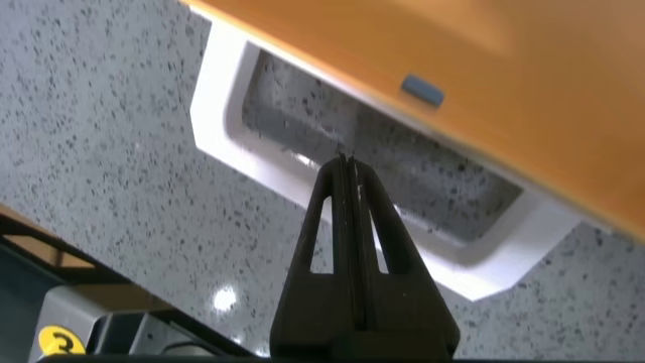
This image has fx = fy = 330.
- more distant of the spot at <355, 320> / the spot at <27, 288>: spot at <27, 288>
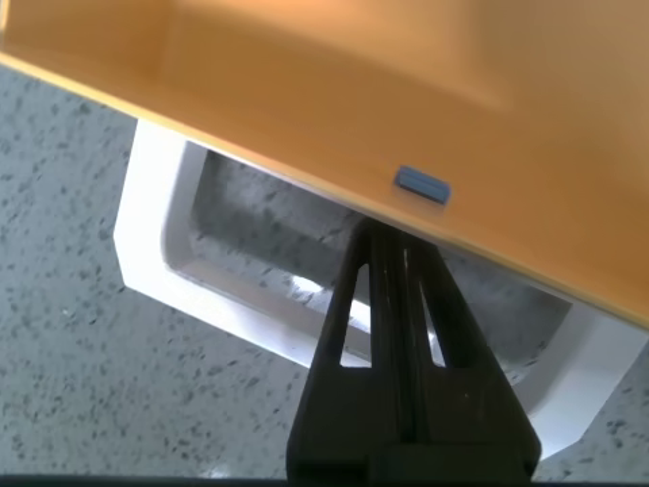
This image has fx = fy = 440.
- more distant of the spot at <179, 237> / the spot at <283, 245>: spot at <283, 245>
